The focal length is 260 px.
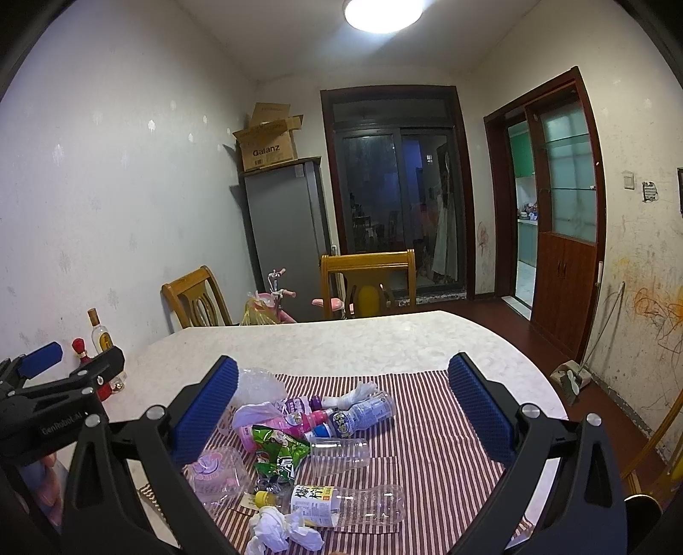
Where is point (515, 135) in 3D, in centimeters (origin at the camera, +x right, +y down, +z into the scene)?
(194.9, -167.4, 217.9)

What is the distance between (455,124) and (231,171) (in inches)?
91.57

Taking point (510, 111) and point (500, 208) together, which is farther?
point (500, 208)

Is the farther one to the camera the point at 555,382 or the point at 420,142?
the point at 420,142

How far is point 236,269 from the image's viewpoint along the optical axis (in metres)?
1.827

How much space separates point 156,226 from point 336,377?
1.064 meters

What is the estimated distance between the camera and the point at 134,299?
0.821m

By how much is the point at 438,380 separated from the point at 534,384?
235 millimetres

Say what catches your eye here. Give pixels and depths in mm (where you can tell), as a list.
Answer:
- yellow cap (262, 499): 256 mm
- clear lidded cup (215, 472)
- red-striped cloth (431, 431): 401 mm
- green snack wrapper (278, 452): 349 mm

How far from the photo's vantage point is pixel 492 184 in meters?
2.443

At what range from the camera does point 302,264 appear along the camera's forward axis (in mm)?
2037

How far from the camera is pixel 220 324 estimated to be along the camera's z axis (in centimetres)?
140.4

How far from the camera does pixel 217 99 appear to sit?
144.3 cm

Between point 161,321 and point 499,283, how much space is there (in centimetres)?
321.5

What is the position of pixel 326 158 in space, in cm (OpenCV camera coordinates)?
(-19.2, -126.0, 245.3)

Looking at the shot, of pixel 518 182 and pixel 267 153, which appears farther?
pixel 518 182

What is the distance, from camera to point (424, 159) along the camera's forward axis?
2616 millimetres

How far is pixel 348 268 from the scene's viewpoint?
1.100m
